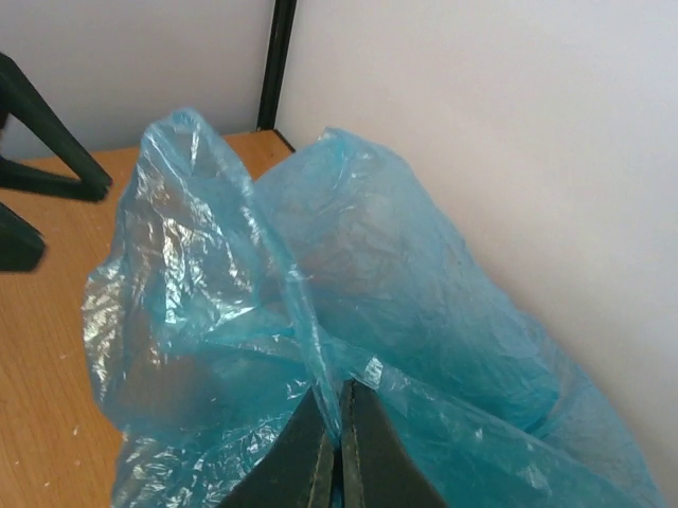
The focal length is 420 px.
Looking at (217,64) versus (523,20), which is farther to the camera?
(217,64)

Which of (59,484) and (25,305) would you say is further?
(25,305)

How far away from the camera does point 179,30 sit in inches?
28.20

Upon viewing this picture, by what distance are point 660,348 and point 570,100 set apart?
0.952 ft

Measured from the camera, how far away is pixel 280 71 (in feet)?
2.838

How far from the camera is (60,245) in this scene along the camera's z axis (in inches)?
22.27

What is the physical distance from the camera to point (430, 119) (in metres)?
0.606

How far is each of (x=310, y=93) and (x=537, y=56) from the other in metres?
0.456

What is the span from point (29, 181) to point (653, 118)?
511 millimetres

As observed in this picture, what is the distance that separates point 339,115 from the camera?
0.765 metres

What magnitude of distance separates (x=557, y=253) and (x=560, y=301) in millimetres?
64

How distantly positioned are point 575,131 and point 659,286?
0.615ft

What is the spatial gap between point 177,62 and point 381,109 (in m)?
0.392

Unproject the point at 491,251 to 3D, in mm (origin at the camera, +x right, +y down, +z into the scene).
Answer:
(216, -1, 586)

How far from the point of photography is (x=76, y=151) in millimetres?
208

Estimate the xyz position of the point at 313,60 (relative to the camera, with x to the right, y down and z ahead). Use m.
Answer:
(-0.049, -0.364, 0.785)

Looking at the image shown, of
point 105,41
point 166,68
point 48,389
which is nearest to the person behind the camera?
point 48,389

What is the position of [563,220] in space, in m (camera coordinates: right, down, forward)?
(0.269, -0.038, 0.494)

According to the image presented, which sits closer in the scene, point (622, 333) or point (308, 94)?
point (622, 333)

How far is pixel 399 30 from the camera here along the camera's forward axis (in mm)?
606

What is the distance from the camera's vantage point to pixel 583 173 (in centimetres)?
46.2

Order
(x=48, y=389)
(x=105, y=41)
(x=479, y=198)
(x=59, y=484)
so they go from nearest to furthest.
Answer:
(x=59, y=484) → (x=48, y=389) → (x=479, y=198) → (x=105, y=41)

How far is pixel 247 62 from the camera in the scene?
0.837m
